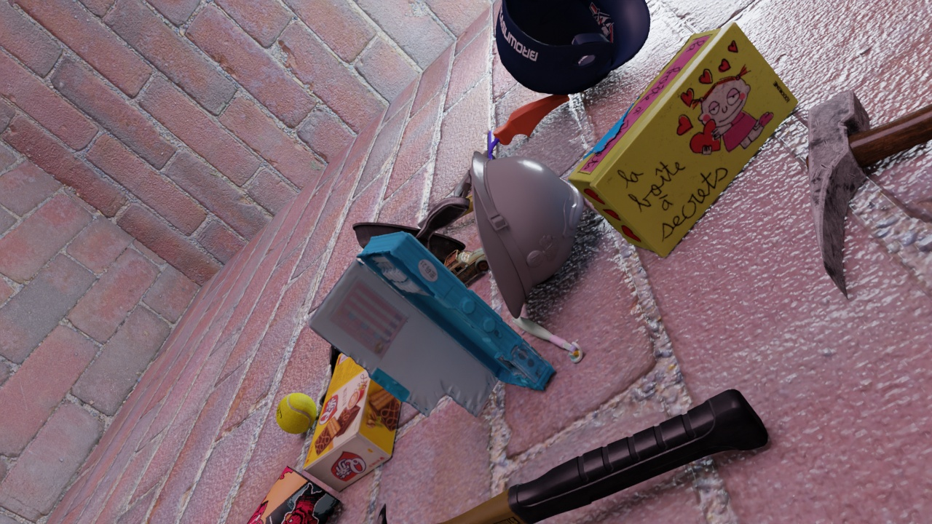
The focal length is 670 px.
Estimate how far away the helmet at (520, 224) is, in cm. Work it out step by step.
Edges: (502, 157), (518, 317)
Physical span parallel to the image plane ≈ 19.9 cm
Span in pixels = √((518 - 502)² + (317 - 157)²) = 161 px
Distance = focal length · physical span / span in pixels = 670 · 19.9 / 161 = 82.8 cm
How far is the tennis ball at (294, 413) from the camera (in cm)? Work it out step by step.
Edges: (296, 392), (296, 434)
Physical span parallel to the image plane ≈ 6.9 cm
Span in pixels = 434 - 392 = 42 px
Distance = focal length · physical span / span in pixels = 670 · 6.9 / 42 = 110.1 cm
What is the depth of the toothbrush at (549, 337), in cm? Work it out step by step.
Edges: (518, 317), (582, 358)
Physical span parallel to the image plane ≈ 8.7 cm
Span in pixels = √((582 - 518)² + (358 - 317)²) = 76 px
Distance = focal length · physical span / span in pixels = 670 · 8.7 / 76 = 76.7 cm
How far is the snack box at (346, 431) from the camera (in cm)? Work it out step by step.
Edges: (368, 373), (331, 487)
Physical span parallel to the image plane ≈ 16.9 cm
Span in pixels = √((368 - 331)² + (487 - 373)²) = 120 px
Distance = focal length · physical span / span in pixels = 670 · 16.9 / 120 = 94.4 cm
